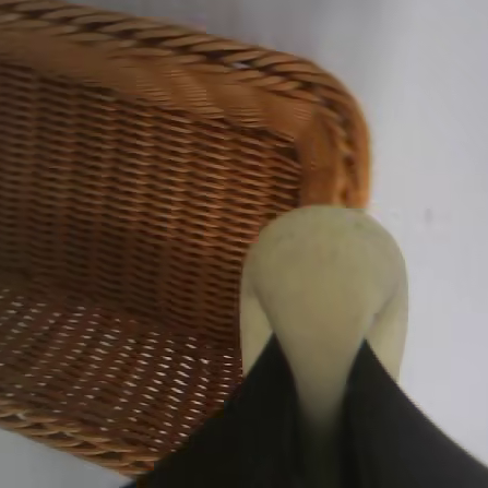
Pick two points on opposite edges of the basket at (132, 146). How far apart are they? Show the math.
True size ~ 17.9 cm
Opposite edges: (84, 457), (177, 26)
Size in the image = sqrt((177 - 84)**2 + (457 - 26)**2) = 441 px
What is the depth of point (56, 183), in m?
0.310
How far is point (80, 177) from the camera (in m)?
0.307
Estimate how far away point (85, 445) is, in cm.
24.1
